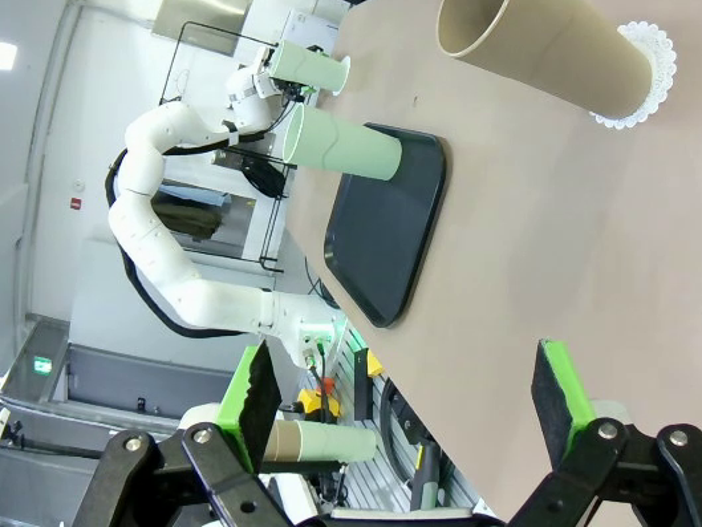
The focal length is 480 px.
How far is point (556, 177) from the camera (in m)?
0.414
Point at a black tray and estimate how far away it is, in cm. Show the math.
Location: (382, 221)
Opposite edges: (356, 303), (408, 130)
Size in the image = sqrt((408 - 356)^2 + (303 - 130)^2) = 181 px
True size ≈ 26.5 cm
Distance = focal length * true size / size in the image = 480 * 26.5 / 181 = 70.3 cm
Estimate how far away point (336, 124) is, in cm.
64.6
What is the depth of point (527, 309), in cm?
41.4
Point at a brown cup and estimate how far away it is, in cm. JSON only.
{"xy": [508, 21], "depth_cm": 26.2}
